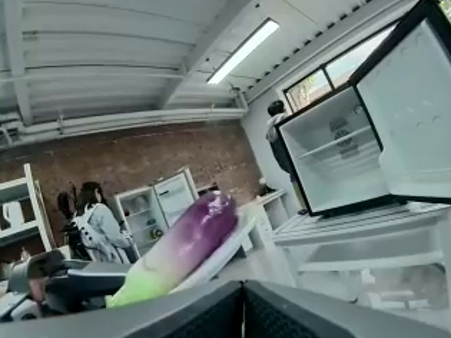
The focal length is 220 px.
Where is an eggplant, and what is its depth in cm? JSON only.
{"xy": [175, 247], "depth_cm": 17.0}
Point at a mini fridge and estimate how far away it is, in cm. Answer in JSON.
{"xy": [342, 155], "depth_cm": 101.4}
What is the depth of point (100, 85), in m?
2.351
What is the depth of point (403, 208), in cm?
65.9
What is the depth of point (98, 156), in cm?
263.9
